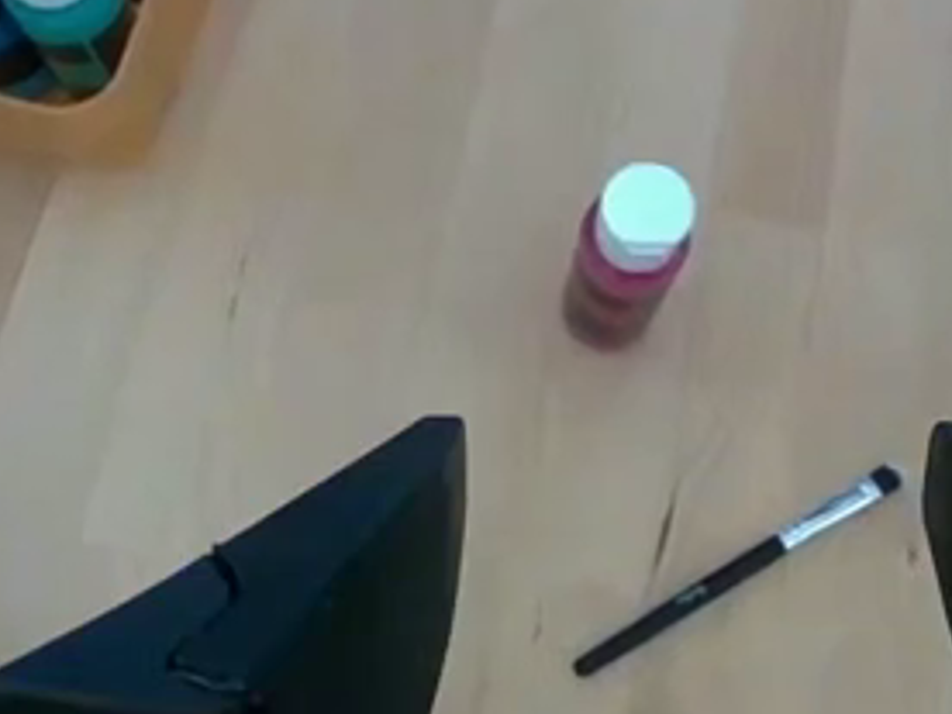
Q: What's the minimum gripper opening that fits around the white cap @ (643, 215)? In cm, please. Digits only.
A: 2.7
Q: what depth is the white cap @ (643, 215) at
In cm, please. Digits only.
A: 31.7
